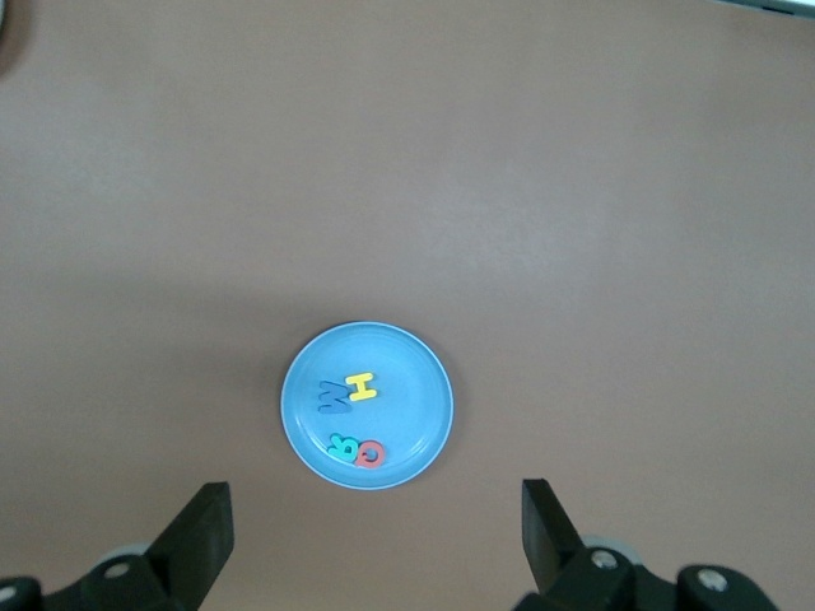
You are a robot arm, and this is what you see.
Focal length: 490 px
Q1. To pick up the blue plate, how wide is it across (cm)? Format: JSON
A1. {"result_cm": 19.6}

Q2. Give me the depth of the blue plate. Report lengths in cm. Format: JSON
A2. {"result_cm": 58.3}

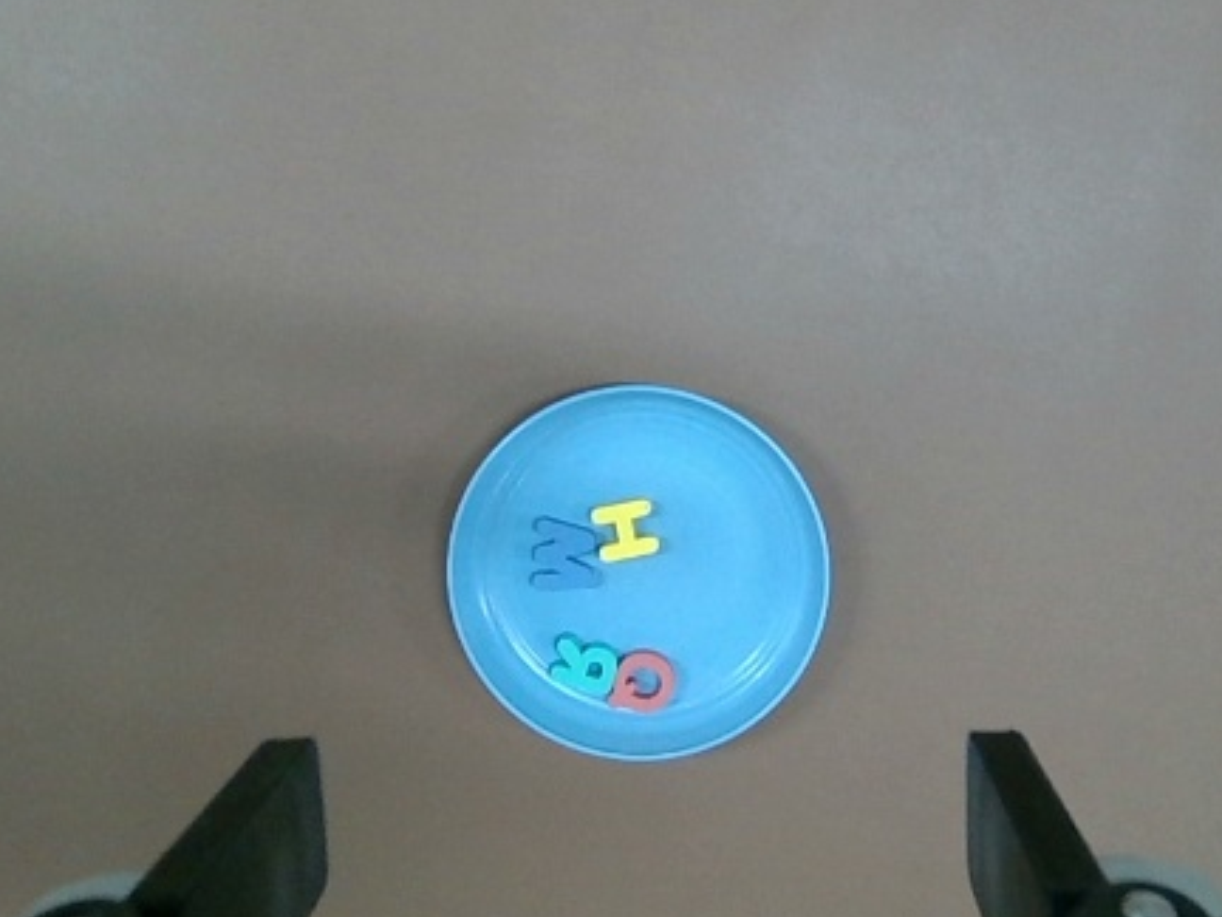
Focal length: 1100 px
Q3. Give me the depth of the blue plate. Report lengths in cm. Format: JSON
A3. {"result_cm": 58.2}

